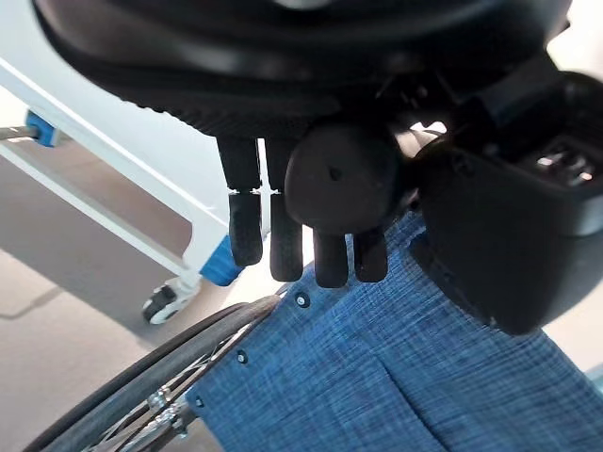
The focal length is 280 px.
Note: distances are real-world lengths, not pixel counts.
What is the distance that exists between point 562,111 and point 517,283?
3.4cm

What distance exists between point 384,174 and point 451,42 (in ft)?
0.097

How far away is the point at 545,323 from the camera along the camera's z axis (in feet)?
0.210

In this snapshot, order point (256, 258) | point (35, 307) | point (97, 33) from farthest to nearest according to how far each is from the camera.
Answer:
point (35, 307), point (256, 258), point (97, 33)

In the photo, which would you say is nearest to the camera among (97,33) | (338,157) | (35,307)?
(97,33)

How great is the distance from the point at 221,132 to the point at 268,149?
0.072 ft

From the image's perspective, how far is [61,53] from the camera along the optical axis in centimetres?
4.8

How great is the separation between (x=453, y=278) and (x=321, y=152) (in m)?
0.048

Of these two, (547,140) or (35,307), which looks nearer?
(547,140)

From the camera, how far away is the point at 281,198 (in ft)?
0.387

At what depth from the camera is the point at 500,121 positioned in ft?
0.171

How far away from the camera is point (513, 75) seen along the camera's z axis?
48 mm

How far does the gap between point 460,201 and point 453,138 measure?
14 millimetres

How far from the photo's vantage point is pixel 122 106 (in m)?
0.287

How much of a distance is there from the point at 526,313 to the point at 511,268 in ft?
0.036

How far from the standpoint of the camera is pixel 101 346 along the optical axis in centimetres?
48.0

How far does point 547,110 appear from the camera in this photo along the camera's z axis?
4.9 centimetres

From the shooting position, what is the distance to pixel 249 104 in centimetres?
5.7

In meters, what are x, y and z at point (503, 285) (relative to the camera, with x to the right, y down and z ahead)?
(0.043, 0.011, 0.064)

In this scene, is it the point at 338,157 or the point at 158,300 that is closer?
the point at 338,157

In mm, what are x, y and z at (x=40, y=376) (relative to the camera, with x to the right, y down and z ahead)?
(-420, 211, 428)

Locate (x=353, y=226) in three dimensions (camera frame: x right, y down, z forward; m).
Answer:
(0.011, -0.003, 0.077)

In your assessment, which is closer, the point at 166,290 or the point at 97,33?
the point at 97,33
